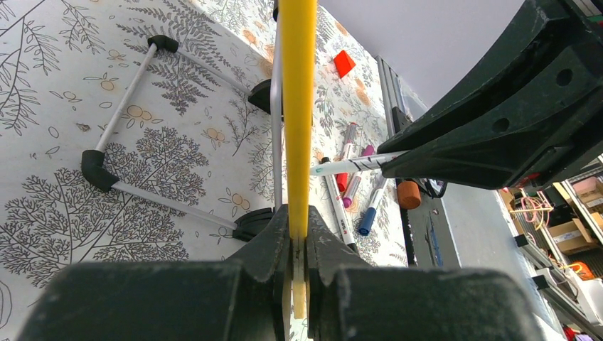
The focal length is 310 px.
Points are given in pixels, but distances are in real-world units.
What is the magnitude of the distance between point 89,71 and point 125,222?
0.363ft

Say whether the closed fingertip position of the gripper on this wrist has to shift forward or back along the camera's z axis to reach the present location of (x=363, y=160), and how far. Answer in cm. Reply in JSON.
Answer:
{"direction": "forward", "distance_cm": 6.2}

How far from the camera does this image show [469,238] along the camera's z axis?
554 mm

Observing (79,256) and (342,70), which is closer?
(79,256)

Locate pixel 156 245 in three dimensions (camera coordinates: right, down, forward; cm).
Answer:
(-8.7, 4.3, 18.0)

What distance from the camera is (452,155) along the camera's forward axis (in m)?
0.19

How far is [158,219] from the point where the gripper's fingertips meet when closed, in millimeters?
96

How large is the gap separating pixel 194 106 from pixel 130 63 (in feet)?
0.18

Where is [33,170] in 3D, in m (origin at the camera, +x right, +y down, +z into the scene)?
(-0.140, -0.001, 0.157)

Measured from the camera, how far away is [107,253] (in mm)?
161

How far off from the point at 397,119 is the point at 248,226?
17.33 inches

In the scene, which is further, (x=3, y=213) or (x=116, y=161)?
(x=116, y=161)

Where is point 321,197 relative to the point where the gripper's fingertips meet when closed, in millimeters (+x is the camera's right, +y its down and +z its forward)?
(21, 6, 164)

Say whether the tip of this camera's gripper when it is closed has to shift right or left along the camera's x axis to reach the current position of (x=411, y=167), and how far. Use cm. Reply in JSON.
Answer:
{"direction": "right", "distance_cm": 7.4}

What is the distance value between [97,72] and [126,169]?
0.08 metres

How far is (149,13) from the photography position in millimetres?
275

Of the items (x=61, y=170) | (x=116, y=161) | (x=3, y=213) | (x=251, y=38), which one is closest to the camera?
(x=3, y=213)

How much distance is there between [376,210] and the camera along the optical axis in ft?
1.25

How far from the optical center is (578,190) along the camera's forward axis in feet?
10.90

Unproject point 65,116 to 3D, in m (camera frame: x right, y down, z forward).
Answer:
(-0.142, -0.034, 0.181)

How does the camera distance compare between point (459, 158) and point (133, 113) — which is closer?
point (459, 158)

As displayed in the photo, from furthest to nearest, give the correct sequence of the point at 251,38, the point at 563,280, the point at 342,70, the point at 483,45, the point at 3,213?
the point at 563,280 → the point at 483,45 → the point at 342,70 → the point at 251,38 → the point at 3,213

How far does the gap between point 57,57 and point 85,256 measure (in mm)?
133

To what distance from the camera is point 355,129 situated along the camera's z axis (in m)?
0.44

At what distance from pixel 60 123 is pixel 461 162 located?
243mm

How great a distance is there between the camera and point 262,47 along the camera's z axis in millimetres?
384

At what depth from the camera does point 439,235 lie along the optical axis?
0.47 meters
